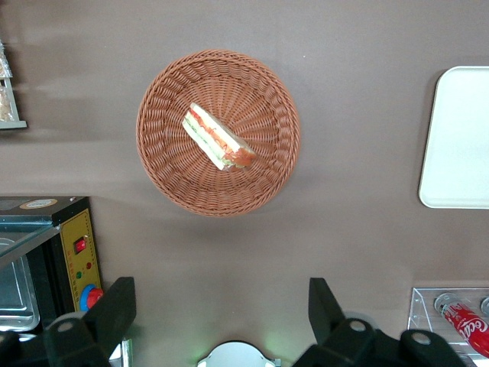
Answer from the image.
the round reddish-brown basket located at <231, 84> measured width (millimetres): 287
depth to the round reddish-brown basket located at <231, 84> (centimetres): 54.0
